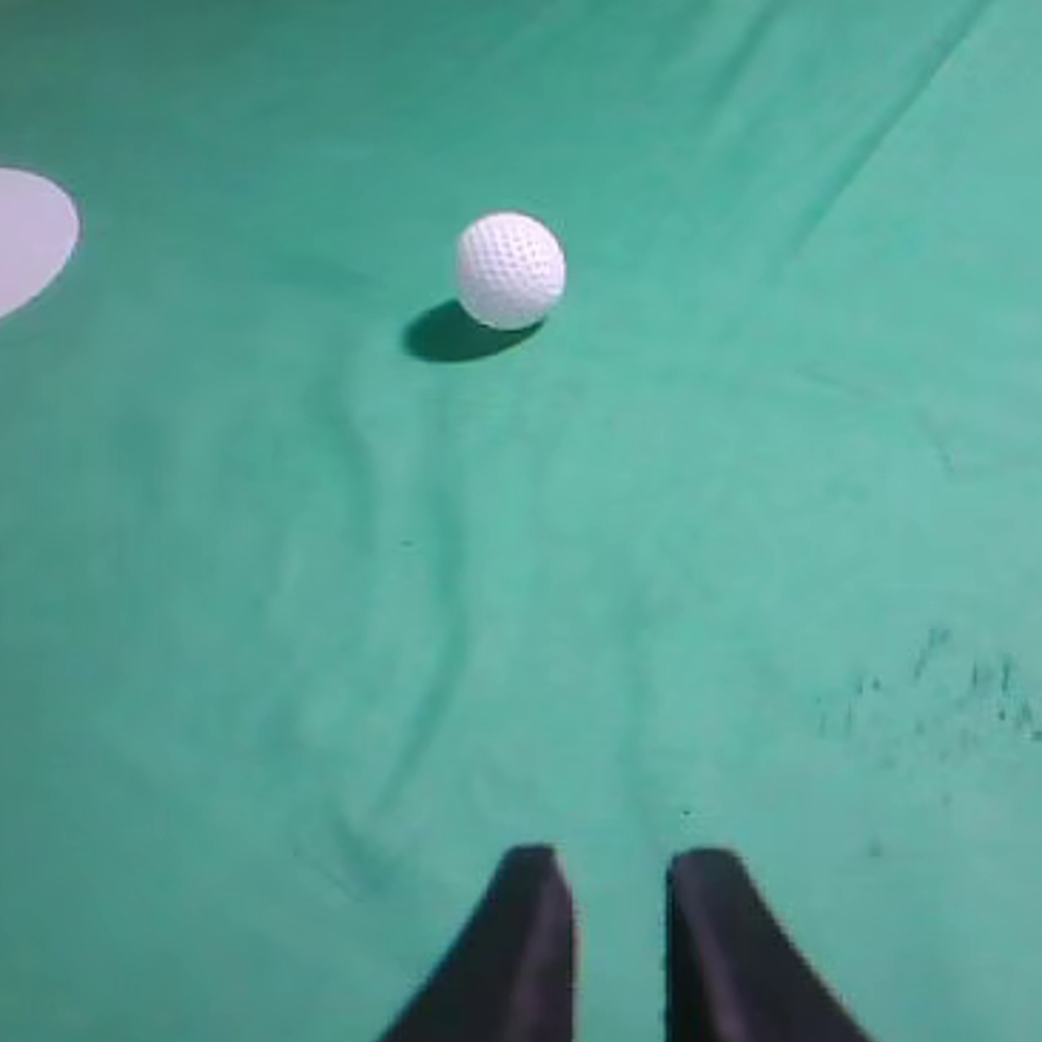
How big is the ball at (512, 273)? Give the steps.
Physical size ≈ 3.9 cm
Edges: (512, 214), (512, 328)
Size in the image = 328 - 214 = 114 px
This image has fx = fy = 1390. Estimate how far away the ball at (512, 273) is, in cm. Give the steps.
Depth = focal length · physical size / size in the image = 1390 · 3.9 / 114 = 47.6 cm
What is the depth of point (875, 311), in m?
0.474
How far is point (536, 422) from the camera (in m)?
0.467
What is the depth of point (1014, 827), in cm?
32.7
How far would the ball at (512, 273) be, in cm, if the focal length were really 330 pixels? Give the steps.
Depth = focal length · physical size / size in the image = 330 · 3.9 / 114 = 11.3 cm
